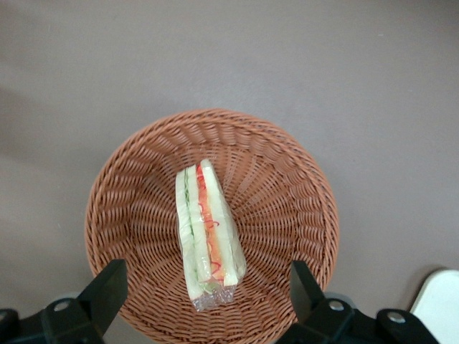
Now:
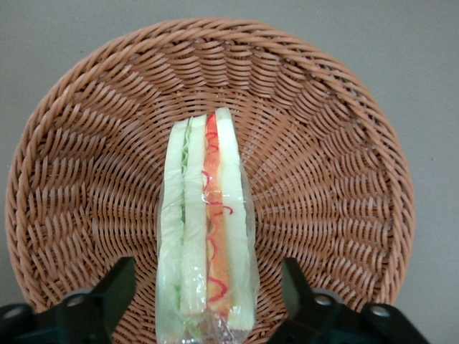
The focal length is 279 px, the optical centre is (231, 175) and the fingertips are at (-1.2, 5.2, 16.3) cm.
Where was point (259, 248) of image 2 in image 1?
[247, 242]
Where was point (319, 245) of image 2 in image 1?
[287, 233]
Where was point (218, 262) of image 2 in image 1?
[214, 253]
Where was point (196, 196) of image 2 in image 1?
[197, 219]
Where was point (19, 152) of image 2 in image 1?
[93, 190]
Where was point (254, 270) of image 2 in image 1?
[239, 255]
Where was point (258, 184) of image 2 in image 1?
[238, 201]
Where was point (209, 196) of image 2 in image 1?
[204, 217]
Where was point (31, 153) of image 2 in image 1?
[101, 191]
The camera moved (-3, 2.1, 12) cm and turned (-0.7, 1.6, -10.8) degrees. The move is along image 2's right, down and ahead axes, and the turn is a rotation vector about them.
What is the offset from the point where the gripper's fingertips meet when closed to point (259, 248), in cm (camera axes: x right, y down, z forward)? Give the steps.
Match in image 1: (247, 242)
Lens distortion: small
Corrected for the turn = (247, 242) rotated by (0.7, -1.6, 10.8) degrees = (227, 239)
Parallax in x = 227 - 259 = -32 px
Pixels from centre = 227 - 231 = -4 px
Depth = (focal length × move right - pixels from centre × move ahead) / parallax = (279 × (-3) - (-4) × 12) / (-32) = (-837 - (-48)) / (-32) = -789 / (-32) = 24.7 cm
Right of the camera = (x - centre x) × depth / focal length = (259 - 231) × 24.7 / 279 = 2.5 cm
Down from the camera = (y - centre y) × depth / focal length = (248 - 175) × 24.7 / 279 = 6.5 cm
Offset = (right, down, depth) - fingertips = (2.5, 6.5, 24.7) - (-1.2, 5.2, 16.3) = (3.7, 1.3, 8.4) cm
Between the fingers? no
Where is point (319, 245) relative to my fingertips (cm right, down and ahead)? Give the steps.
Match in image 1: (287, 233)
Lens distortion: small
Corrected for the turn = (287, 233) rotated by (0.7, -1.6, 10.8) degrees = (267, 238)
Parallax in x = 267 - 319 = -52 px
Pixels from centre = 267 - 231 = 36 px
Depth = (focal length × move right - pixels from centre × move ahead) / parallax = (279 × (-3) - 36 × 12) / (-52) = (-837 - 432) / (-52) = -1269 / (-52) = 24.4 cm
Right of the camera = (x - centre x) × depth / focal length = (319 - 231) × 24.4 / 279 = 7.7 cm
Down from the camera = (y - centre y) × depth / focal length = (245 - 175) × 24.4 / 279 = 6.1 cm
Offset = (right, down, depth) - fingertips = (7.7, 6.1, 24.4) - (-1.2, 5.2, 16.3) = (8.9, 0.9, 8.1) cm
Between the fingers? no
